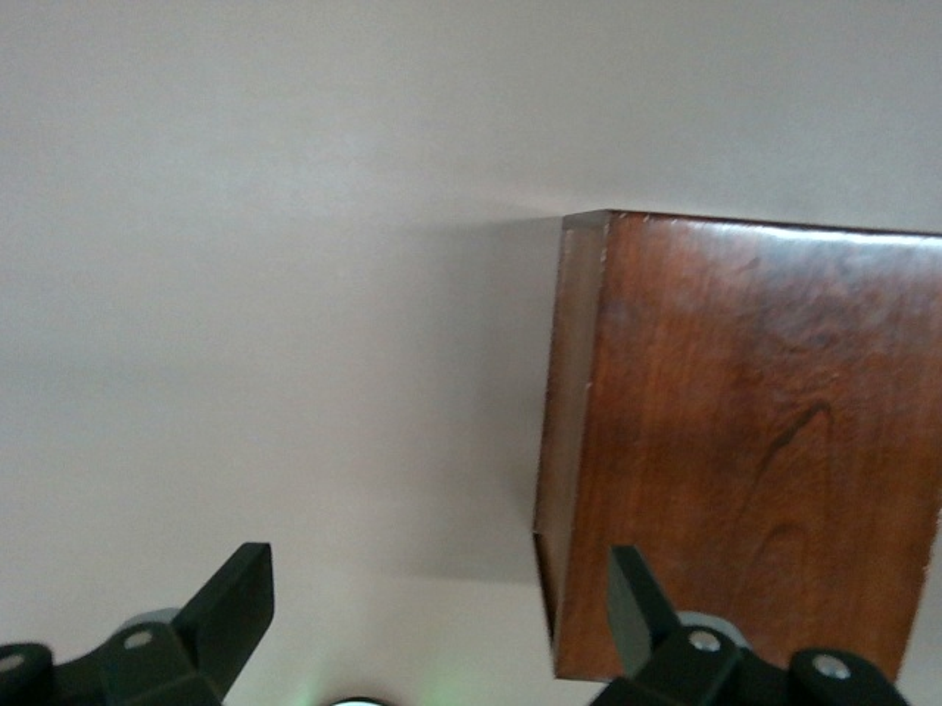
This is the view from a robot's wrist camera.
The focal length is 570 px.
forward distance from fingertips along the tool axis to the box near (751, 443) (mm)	221
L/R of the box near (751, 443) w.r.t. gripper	right
